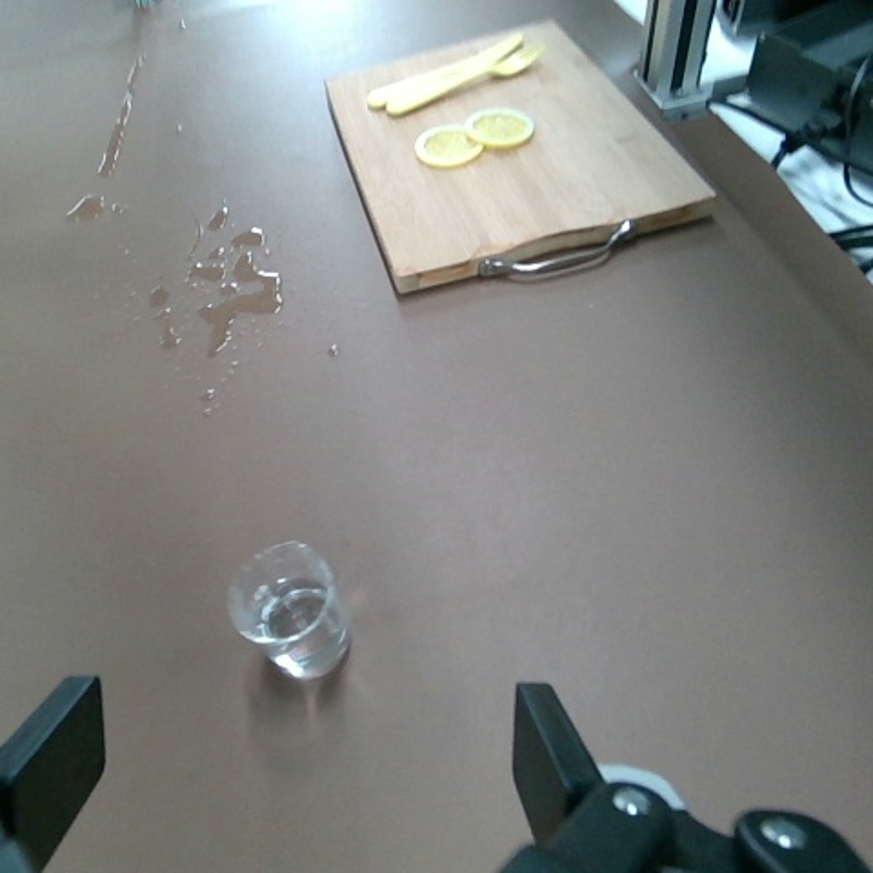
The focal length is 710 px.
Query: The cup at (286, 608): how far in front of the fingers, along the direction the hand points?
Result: 8.0in in the pointing direction.
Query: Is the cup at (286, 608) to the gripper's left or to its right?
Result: Should be left.
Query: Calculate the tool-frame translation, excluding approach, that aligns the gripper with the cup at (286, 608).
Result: It's 1.1in left and 2.1in down.
